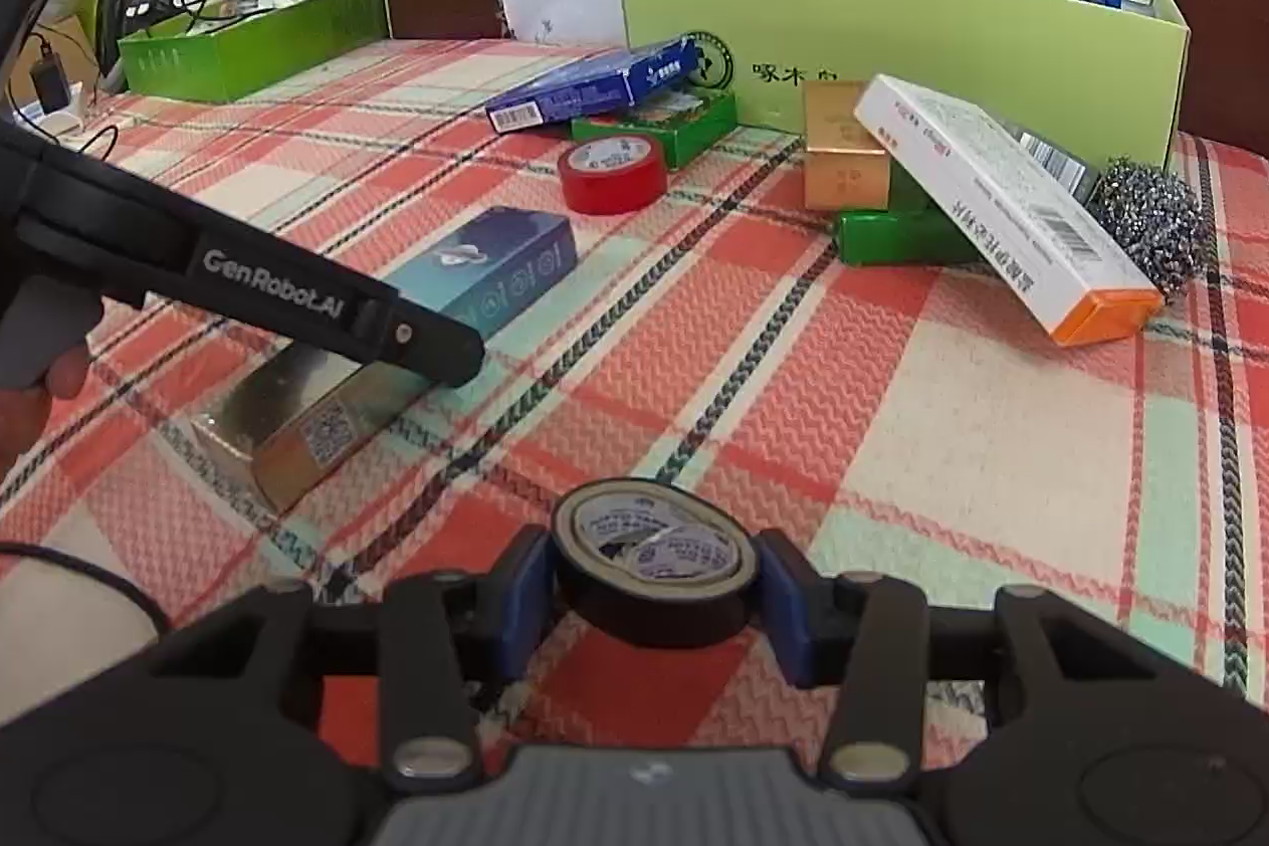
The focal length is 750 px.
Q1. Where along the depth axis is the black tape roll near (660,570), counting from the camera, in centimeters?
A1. Maybe 11.9 centimeters.

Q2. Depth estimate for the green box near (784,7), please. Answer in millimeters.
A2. It's 318 millimeters away.

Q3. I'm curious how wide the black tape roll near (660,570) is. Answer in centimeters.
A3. Around 3.3 centimeters, I'd say.

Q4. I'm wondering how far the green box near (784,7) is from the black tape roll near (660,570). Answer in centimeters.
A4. They're about 28.8 centimeters apart.

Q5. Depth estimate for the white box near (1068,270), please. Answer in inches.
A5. The camera is 7.5 inches from the white box near (1068,270).

